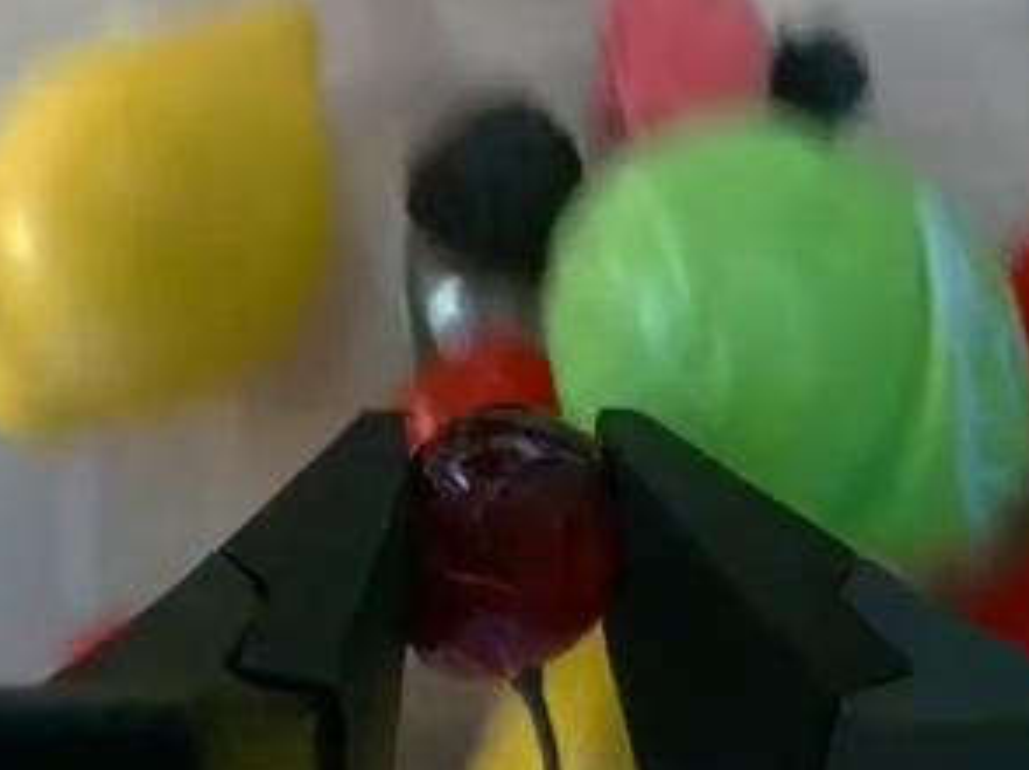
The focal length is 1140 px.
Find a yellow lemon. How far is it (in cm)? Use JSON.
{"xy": [141, 211], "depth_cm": 12.4}
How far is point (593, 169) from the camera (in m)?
0.157
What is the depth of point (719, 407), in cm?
11.0
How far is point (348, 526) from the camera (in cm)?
7.8
